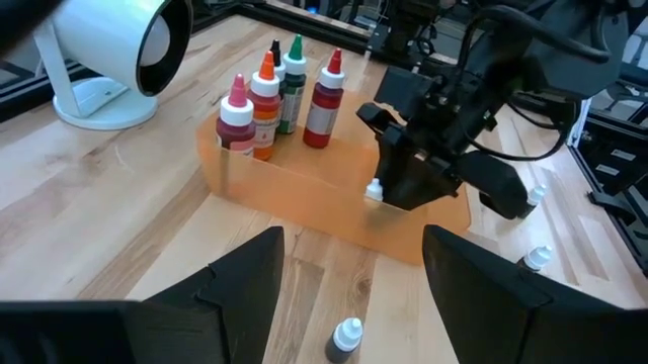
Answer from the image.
To line the red cap at 237,100 up horizontally with the white cap at 347,334 in the image, which way should it not slide, left or right?
left
With zero at the image's left edge, would a horizontal ruler reading at the white cap at 347,334 exceed one at the red cap at 237,100?
yes
If objects were handed over in order from the top of the image to the bottom, which of the white cap at 347,334 or the red cap at 237,100 would be handed over last?
the white cap
